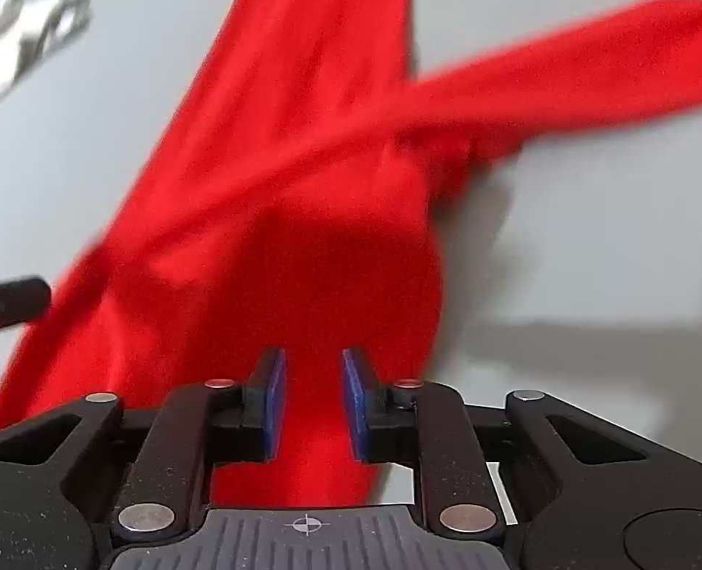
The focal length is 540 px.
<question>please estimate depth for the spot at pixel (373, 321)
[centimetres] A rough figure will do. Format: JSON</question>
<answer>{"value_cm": 29}</answer>
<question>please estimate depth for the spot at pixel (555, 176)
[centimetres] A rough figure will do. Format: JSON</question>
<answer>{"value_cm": 34}</answer>
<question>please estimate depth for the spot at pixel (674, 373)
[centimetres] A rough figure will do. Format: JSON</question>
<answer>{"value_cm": 27}</answer>
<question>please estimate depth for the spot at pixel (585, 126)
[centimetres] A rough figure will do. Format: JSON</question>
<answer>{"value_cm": 35}</answer>
